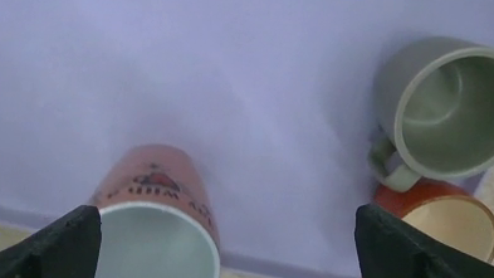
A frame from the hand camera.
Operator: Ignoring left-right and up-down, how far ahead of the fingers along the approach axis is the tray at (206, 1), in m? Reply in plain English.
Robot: The gripper's remaining advance to be level with the tray at (206, 1) is 0.142 m.
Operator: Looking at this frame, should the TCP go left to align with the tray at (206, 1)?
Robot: yes
